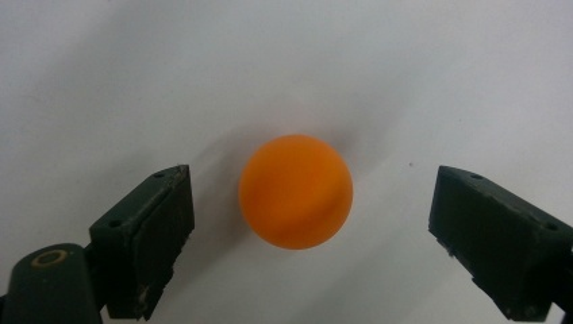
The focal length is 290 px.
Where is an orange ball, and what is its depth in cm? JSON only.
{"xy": [295, 192], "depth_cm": 9.7}
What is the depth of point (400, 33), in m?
0.133
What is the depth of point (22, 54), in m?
0.113
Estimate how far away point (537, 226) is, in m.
0.062
